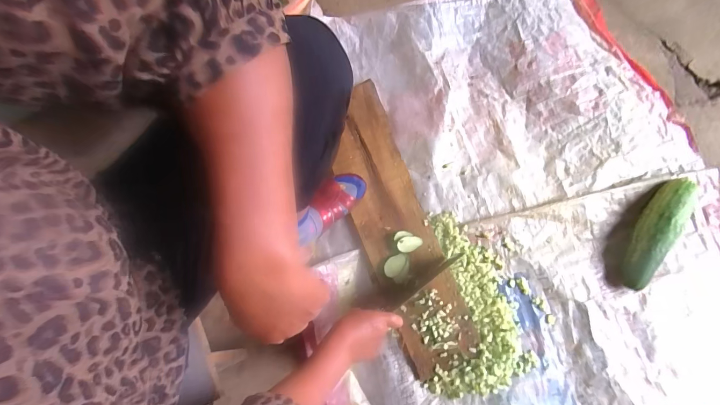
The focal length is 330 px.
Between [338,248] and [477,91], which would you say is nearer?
[338,248]

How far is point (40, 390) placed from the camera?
0.555 feet

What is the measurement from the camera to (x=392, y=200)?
70.2 cm

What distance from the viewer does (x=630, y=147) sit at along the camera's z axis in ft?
2.369

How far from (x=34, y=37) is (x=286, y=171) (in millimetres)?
149

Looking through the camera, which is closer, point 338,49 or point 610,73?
point 338,49

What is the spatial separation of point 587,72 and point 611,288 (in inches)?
19.42

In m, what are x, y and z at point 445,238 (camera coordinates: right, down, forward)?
(0.179, 0.076, 0.688)

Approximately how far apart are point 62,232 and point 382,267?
1.758ft

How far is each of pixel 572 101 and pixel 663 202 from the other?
279 millimetres

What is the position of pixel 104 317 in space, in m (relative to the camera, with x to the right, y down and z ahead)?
(-0.164, 0.074, 0.211)

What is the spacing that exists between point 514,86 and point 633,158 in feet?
0.989

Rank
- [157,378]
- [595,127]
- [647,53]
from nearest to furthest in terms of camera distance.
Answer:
[157,378], [595,127], [647,53]

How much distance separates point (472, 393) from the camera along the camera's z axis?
62.4 cm

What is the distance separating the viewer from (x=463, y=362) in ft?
2.064

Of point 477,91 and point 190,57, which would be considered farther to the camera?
point 477,91

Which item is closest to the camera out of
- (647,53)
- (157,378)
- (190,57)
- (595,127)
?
(190,57)

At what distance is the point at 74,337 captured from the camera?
0.192m

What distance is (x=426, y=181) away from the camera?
2.381ft

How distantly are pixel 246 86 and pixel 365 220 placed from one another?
1.644 ft

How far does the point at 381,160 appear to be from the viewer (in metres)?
0.727

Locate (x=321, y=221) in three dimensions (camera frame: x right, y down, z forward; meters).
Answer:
(-0.076, 0.037, 0.638)

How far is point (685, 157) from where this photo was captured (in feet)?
2.363
